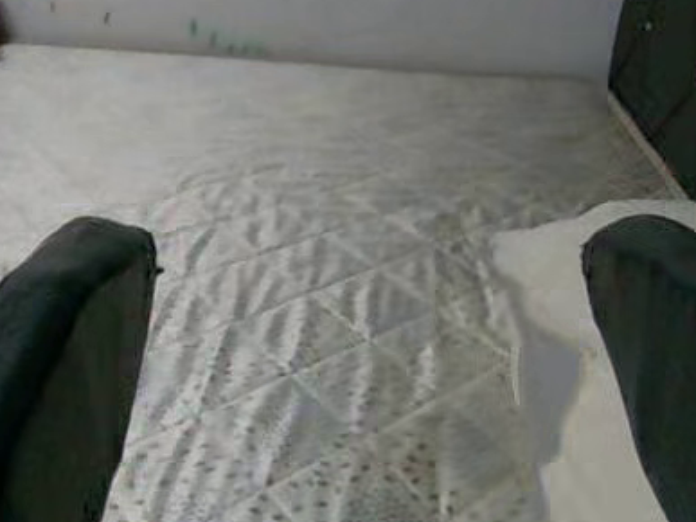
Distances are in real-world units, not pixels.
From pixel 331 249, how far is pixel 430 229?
0.133m

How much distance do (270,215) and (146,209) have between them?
158 mm

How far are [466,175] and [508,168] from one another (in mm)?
69

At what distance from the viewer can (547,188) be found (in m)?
1.026

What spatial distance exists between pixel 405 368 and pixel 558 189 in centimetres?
44.3

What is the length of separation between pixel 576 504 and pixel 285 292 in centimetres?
40.0

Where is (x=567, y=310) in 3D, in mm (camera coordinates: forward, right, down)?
(597, 174, 38)

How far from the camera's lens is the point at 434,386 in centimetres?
68.9

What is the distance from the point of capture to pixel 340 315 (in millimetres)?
766

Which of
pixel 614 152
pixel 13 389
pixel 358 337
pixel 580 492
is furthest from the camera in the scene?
pixel 614 152

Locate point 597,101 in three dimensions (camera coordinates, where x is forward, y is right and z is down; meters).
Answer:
(1.304, 0.444, -0.285)

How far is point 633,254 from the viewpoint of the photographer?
3.70 inches

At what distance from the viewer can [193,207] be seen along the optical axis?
93.0 centimetres

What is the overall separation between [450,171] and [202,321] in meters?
0.469

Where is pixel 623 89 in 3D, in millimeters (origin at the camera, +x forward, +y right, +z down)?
(1297, 486, -306)

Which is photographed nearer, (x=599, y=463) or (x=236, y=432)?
(x=599, y=463)

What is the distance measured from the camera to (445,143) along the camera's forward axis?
1.141 meters

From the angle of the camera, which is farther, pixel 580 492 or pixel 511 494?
pixel 511 494

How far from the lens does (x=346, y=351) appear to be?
2.354 ft

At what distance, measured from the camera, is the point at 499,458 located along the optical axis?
626 millimetres

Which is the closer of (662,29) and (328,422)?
(328,422)

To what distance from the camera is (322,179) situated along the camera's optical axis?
1.015 metres

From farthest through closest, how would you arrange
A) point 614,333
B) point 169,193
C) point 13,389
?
point 169,193 > point 614,333 > point 13,389
